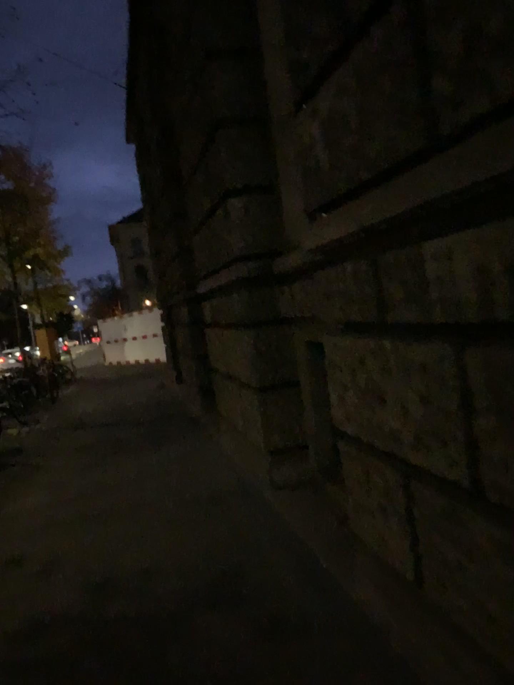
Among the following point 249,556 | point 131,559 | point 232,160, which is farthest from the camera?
point 232,160

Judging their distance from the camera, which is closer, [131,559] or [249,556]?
[249,556]

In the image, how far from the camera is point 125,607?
300cm

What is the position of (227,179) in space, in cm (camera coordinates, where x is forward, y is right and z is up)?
(431, -21, 117)

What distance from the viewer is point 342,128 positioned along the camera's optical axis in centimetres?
212

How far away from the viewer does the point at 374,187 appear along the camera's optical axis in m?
1.96

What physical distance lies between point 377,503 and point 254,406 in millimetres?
2176

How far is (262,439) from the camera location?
443cm

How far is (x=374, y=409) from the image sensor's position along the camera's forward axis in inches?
89.9

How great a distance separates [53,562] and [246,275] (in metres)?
2.45

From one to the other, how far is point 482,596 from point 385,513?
0.62m

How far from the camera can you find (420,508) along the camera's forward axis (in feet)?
6.61

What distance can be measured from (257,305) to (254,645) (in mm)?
2533

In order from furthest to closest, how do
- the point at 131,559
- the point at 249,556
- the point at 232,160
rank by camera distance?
the point at 232,160, the point at 131,559, the point at 249,556

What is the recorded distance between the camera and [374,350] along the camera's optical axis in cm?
222

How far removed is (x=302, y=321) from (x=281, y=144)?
142 cm

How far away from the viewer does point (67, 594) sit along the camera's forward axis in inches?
129

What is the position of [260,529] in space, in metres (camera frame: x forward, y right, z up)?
(3.71, 0.03, -1.26)

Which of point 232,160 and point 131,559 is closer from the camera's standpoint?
point 131,559

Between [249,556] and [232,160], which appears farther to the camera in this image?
[232,160]

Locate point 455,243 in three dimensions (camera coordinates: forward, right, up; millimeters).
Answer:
(1574, 548, 252)

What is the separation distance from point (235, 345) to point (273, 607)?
244 centimetres

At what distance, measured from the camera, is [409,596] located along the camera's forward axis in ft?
7.32
